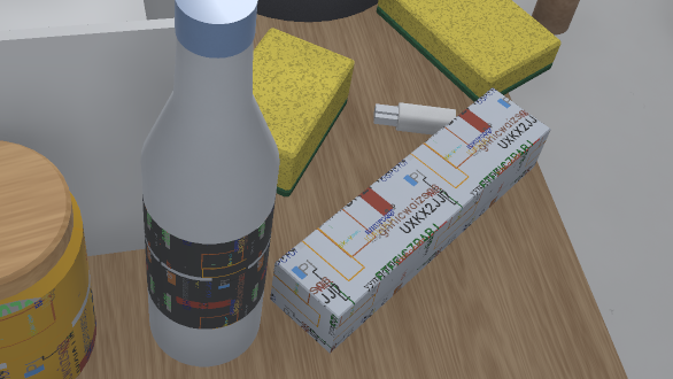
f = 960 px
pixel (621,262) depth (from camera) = 58.8 centimetres.
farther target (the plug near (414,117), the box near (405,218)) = The plug.
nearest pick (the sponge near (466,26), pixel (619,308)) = Pixel (619,308).
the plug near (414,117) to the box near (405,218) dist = 10.3 centimetres.
